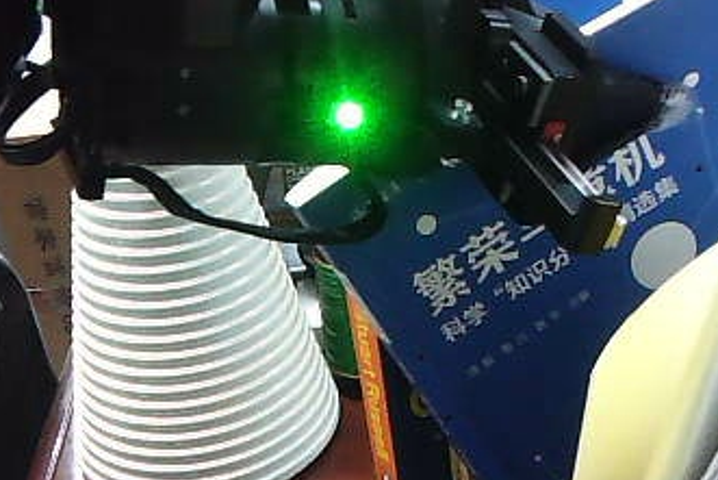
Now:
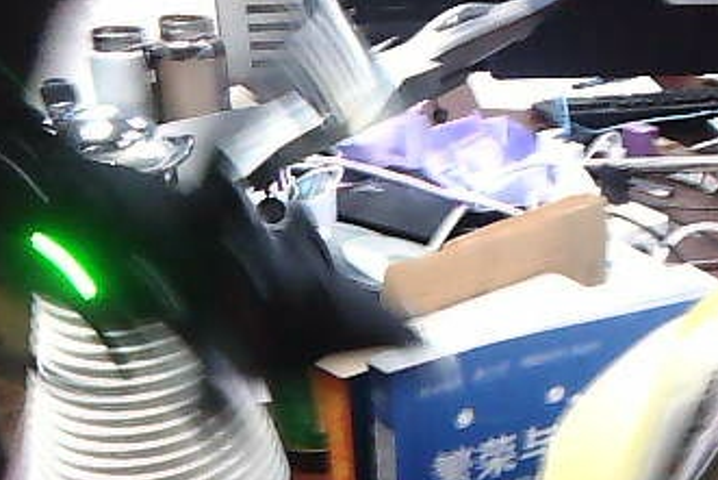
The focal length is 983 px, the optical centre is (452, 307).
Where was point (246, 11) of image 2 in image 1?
out of view
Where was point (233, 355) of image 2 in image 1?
moved
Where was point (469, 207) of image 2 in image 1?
hidden
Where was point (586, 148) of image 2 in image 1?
hidden
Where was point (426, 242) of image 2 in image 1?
hidden
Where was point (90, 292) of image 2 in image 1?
moved
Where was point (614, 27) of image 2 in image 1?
out of view
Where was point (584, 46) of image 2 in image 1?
out of view
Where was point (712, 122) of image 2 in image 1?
out of view
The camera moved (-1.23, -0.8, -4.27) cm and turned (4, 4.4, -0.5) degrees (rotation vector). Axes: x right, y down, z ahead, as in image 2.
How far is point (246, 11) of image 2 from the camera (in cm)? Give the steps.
Same point in image 1: out of view, so can't triangulate
Depth ≈ 276.7 cm
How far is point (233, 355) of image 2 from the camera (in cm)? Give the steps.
Same point in image 1: it moved, so can't triangulate
Depth ≈ 31.4 cm
